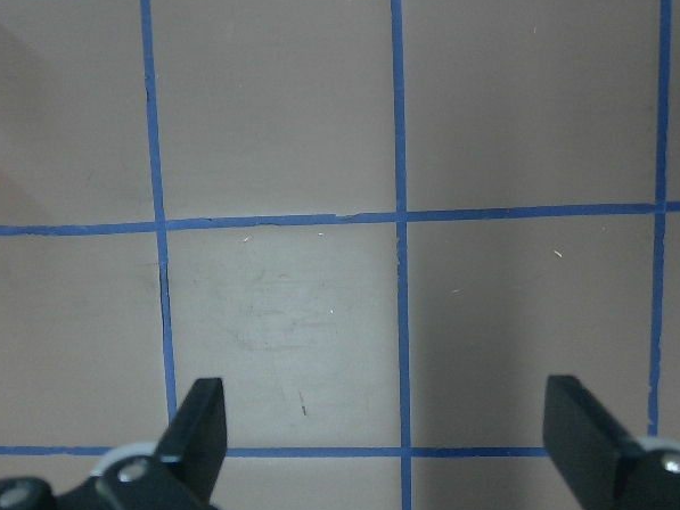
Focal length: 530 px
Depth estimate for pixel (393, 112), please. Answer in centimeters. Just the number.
50.2
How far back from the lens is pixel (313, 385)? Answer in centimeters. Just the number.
53.4
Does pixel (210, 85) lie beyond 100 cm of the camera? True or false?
False.
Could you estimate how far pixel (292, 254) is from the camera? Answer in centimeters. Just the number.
52.3
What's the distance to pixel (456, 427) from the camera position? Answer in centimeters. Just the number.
52.6
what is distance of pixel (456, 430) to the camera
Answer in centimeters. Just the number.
52.6
